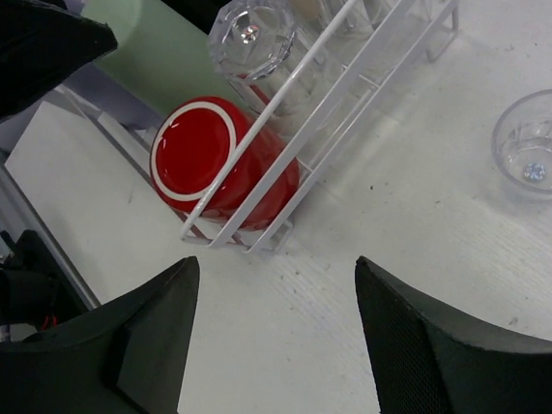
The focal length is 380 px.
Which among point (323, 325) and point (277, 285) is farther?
point (277, 285)

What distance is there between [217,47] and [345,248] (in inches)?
7.46

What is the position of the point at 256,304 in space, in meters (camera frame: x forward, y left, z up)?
(0.357, 0.018, -0.092)

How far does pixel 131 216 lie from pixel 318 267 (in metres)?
0.24

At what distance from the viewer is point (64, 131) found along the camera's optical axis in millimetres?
537

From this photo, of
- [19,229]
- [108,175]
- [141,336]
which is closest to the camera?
[141,336]

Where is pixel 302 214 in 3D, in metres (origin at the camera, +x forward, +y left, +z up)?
(0.354, -0.024, -0.007)

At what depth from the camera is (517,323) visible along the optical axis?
0.27 metres

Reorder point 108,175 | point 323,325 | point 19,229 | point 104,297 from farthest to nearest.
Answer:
point 19,229
point 108,175
point 104,297
point 323,325

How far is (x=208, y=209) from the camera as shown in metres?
0.25

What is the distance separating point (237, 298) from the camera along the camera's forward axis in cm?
36.7

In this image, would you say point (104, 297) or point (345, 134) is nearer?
point (345, 134)

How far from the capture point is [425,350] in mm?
79

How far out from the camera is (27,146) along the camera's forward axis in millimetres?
570

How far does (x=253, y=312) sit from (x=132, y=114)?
0.22 m

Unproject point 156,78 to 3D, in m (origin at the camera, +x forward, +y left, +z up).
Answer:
(0.270, 0.085, 0.091)

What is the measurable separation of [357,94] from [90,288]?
378mm

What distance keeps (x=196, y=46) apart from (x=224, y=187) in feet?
0.37

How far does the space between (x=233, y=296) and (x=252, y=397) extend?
92mm

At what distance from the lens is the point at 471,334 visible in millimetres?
77

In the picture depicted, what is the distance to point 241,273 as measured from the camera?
0.37 m

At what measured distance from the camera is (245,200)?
0.835 ft

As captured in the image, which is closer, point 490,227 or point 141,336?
point 141,336
